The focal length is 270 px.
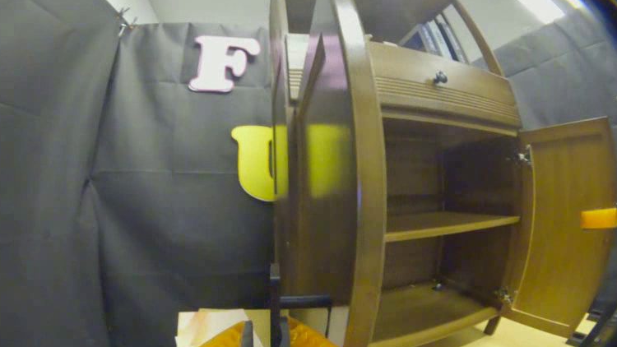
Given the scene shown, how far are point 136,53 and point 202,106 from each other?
0.415 metres

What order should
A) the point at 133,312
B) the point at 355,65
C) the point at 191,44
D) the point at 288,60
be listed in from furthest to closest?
the point at 191,44 → the point at 133,312 → the point at 288,60 → the point at 355,65

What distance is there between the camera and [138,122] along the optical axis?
75.0 centimetres

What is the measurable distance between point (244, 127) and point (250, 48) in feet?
1.340

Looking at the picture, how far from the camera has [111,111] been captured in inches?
28.02

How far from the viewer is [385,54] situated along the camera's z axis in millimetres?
454

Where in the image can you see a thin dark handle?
[274, 302]

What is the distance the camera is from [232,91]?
89.4 cm

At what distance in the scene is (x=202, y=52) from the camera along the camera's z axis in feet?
2.906

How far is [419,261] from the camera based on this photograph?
0.715m

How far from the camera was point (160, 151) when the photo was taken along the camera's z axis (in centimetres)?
76.2

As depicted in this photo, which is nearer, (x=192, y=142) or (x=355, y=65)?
(x=355, y=65)

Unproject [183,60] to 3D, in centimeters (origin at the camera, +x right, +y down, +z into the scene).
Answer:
(-45.9, -51.0, 84.5)

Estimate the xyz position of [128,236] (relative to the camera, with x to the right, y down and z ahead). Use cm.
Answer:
(-57.0, 22.6, 67.4)

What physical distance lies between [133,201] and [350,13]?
0.835m

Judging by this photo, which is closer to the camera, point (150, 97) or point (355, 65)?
point (355, 65)

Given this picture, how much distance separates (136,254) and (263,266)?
0.429 m

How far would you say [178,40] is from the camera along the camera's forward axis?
840mm
